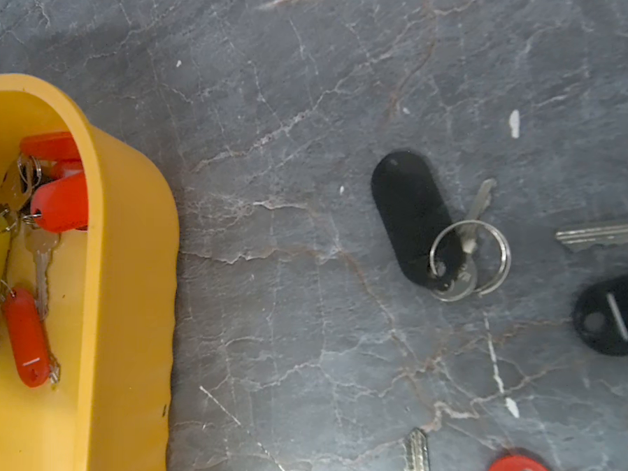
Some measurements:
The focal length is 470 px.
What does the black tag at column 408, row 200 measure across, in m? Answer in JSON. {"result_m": 0.022}
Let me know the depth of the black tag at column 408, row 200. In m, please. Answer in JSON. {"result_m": 0.171}
